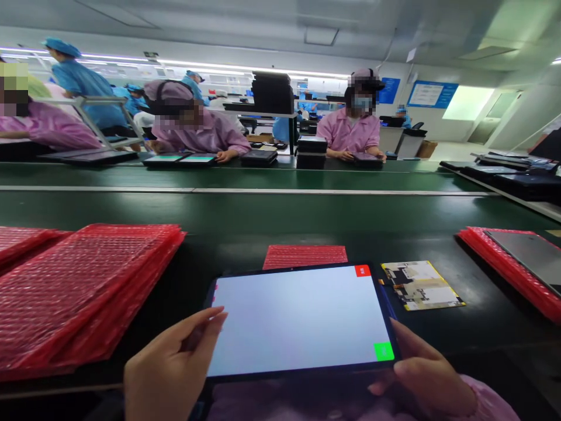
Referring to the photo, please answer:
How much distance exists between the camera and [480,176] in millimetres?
798

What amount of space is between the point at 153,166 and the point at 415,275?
1.31 metres

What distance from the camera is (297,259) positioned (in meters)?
0.44

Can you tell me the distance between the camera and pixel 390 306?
0.31 m

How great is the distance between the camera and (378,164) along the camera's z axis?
1.05 metres

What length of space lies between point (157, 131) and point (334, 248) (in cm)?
144.7

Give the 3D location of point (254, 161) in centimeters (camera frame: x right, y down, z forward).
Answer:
(-13.2, -34.9, 105.3)

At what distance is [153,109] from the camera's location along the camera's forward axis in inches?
39.22

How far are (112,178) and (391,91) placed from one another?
6.79 meters

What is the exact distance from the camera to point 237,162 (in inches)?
43.01

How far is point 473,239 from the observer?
425mm

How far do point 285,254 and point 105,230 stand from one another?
39.4 centimetres

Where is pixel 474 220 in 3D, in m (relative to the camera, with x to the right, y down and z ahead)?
(1.079, 0.076, 0.836)

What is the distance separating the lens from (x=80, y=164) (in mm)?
1357

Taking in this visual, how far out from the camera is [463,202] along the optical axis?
33.49 inches

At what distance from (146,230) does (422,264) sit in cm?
64.6

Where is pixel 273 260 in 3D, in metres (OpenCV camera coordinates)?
(-0.013, 0.154, 0.449)
